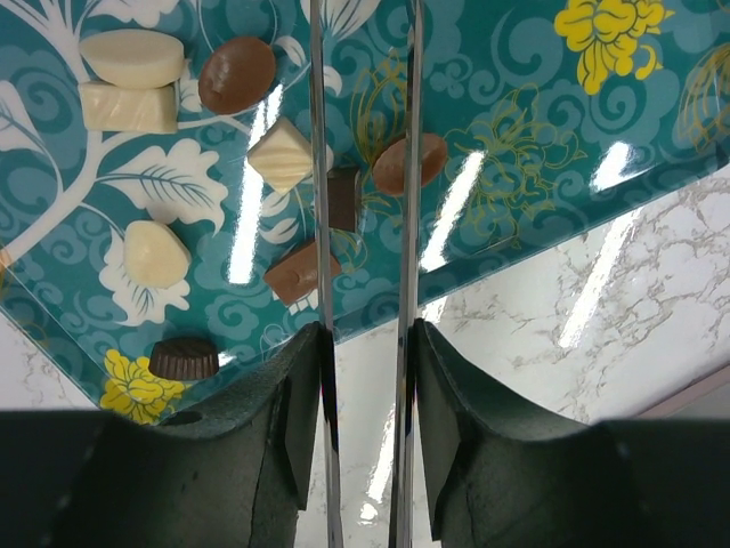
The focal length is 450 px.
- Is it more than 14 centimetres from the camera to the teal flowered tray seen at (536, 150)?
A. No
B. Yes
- B
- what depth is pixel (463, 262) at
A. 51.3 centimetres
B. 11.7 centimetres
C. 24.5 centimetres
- C
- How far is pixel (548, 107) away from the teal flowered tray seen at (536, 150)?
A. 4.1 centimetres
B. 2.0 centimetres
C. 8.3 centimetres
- B
